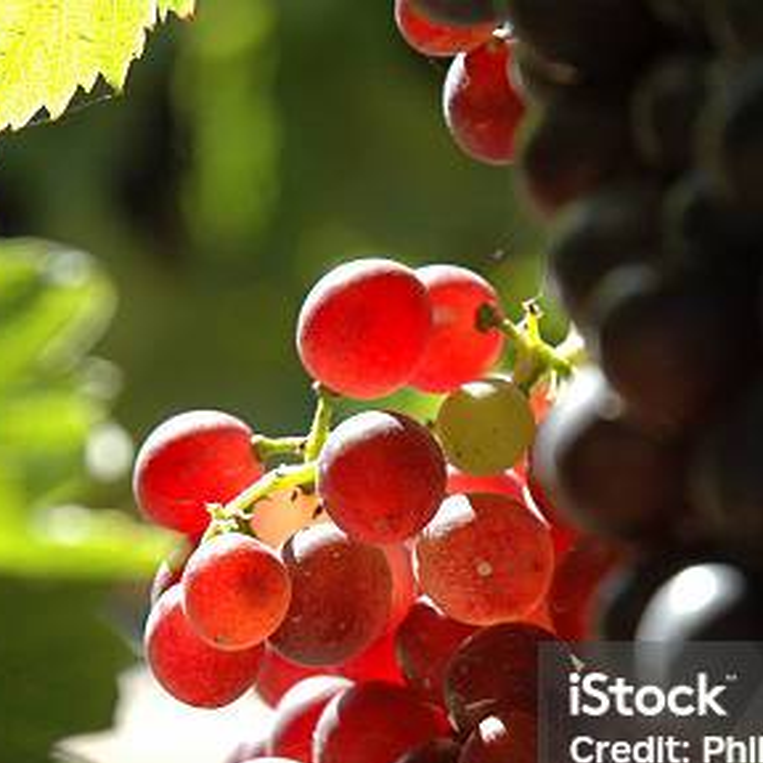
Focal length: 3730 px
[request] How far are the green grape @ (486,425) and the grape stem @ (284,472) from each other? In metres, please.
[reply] About 0.030 metres
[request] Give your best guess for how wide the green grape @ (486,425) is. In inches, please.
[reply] About 0.5 inches
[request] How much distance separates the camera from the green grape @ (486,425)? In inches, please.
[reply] About 17.9 inches
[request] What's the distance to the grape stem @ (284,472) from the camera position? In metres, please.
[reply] About 0.469 metres
